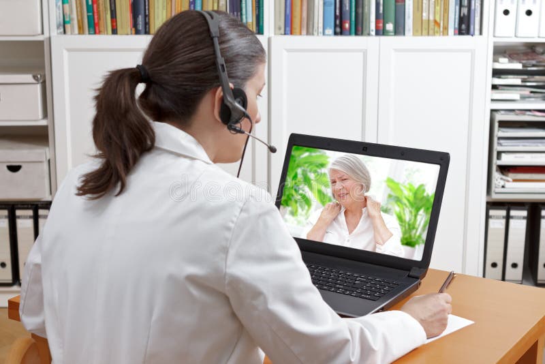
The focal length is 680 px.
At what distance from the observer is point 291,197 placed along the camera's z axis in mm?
1590

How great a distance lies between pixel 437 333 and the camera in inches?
46.5

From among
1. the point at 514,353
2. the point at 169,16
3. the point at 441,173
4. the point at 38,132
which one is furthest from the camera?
the point at 38,132

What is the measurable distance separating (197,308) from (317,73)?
194 cm

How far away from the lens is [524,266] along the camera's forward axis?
3.14m

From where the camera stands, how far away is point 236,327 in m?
0.95

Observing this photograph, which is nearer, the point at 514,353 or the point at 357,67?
the point at 514,353

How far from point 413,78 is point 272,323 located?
200cm

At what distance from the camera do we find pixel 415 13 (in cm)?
271

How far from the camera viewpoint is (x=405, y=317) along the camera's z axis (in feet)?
3.73

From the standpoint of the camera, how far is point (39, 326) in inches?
46.4

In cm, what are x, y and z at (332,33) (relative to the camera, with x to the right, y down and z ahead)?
(24, -60, 274)

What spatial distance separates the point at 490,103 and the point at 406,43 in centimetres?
43

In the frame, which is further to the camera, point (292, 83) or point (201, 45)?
point (292, 83)

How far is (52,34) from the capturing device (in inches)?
106

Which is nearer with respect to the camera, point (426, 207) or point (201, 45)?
point (201, 45)

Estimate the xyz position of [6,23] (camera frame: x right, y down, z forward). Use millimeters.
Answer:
(-1059, -630, 2691)

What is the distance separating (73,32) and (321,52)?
3.27 feet

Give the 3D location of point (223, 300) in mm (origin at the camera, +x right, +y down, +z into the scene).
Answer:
(-67, 161, 919)

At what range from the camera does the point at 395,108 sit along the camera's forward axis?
277 cm

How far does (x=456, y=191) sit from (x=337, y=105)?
23.9 inches

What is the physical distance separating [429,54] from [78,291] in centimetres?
208

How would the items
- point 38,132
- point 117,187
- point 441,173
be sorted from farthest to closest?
point 38,132 → point 441,173 → point 117,187
